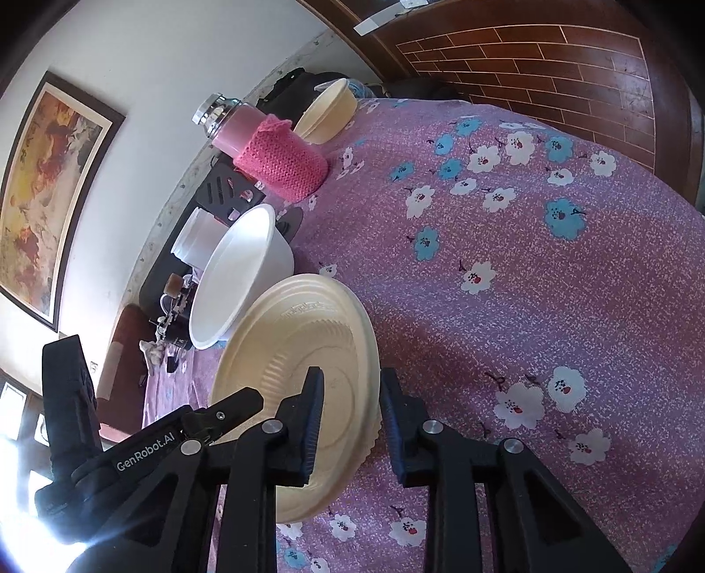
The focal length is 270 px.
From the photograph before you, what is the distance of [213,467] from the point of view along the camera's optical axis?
0.198ft

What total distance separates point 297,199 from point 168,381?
459 millimetres

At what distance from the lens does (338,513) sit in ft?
0.417

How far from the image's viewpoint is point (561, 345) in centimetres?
9.1

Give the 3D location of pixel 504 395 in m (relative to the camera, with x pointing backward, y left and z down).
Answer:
(-0.101, -0.069, 0.040)

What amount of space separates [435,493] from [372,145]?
0.309m

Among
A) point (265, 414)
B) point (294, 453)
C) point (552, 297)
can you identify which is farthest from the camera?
point (265, 414)

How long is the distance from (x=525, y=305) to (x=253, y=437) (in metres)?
0.129

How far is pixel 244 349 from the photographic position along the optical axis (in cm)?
19.1

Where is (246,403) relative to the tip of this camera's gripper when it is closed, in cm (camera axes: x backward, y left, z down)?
(-3.1, 6.7, 2.8)

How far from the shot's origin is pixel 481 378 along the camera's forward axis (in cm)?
11.2

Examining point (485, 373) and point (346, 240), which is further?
point (346, 240)

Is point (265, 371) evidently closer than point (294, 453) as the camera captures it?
No

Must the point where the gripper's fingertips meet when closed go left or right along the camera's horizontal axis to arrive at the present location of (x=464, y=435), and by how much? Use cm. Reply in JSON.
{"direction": "right", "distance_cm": 5.3}

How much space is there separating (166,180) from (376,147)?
163.0 centimetres

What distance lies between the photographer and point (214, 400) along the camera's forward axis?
17.6cm

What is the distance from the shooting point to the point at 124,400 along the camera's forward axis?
106.6 centimetres

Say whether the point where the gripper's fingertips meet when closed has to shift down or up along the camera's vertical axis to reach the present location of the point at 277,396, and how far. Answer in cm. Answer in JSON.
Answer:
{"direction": "down", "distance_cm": 3.2}

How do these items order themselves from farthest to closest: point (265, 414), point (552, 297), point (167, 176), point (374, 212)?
point (167, 176) → point (374, 212) → point (265, 414) → point (552, 297)

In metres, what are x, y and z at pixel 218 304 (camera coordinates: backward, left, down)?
(-0.285, 0.148, 0.001)

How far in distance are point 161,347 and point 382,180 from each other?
0.691 metres

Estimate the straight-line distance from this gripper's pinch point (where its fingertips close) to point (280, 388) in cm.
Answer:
8.4

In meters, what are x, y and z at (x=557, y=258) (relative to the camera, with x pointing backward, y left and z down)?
(-0.105, -0.106, -0.023)

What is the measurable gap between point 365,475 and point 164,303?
476mm

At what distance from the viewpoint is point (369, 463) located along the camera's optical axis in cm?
13.2

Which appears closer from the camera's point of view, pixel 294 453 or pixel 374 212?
pixel 294 453

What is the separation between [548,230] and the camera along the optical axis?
0.366ft
